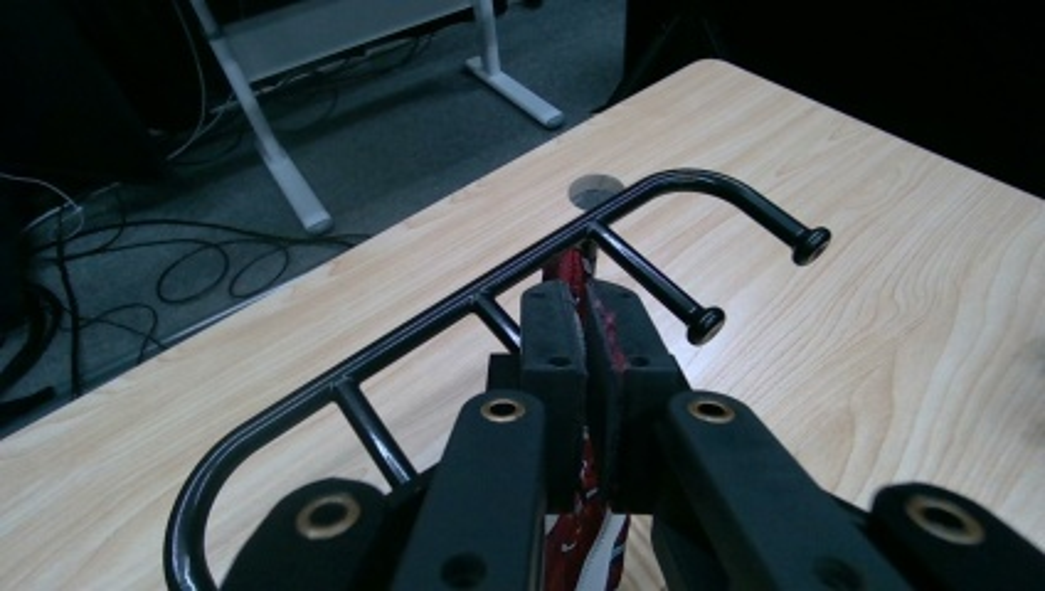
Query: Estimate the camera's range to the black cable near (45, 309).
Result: approx. 1274 millimetres
